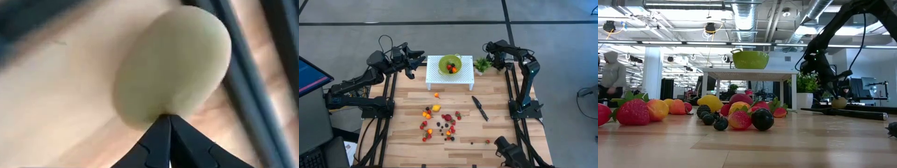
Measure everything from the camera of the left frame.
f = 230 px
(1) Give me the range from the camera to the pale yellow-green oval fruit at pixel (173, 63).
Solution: About 0.119 m from the camera.
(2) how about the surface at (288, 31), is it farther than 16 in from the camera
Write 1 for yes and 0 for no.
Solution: 0
